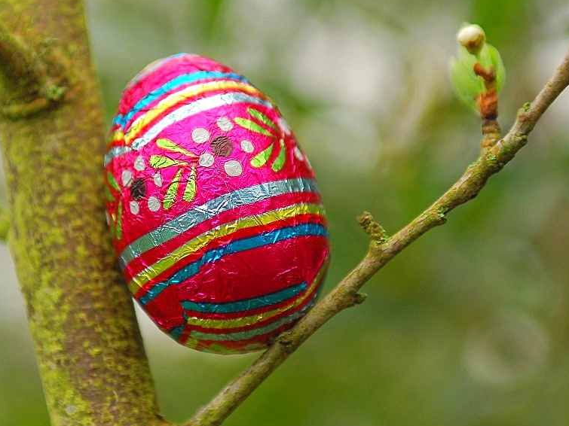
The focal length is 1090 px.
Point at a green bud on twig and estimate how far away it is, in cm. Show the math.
Position in the image: (468, 62)
Edge pixels: (474, 24), (475, 110)
Size in the image = sqrt((475 - 474)^2 + (110 - 24)^2) = 86 px
True size: about 1.2 cm
Distance = focal length * true size / size in the image = 1090 * 1.2 / 86 = 15.2 cm
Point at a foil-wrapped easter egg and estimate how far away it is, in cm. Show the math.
Position in the image: (213, 207)
Edge pixels: (168, 58), (256, 349)
Size in the image = sqrt((256 - 168)^2 + (349 - 58)^2) = 304 px
True size: about 4.6 cm
Distance = focal length * true size / size in the image = 1090 * 4.6 / 304 = 16.5 cm
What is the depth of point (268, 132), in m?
0.169
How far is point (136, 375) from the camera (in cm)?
17.2
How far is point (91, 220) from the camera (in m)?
0.176
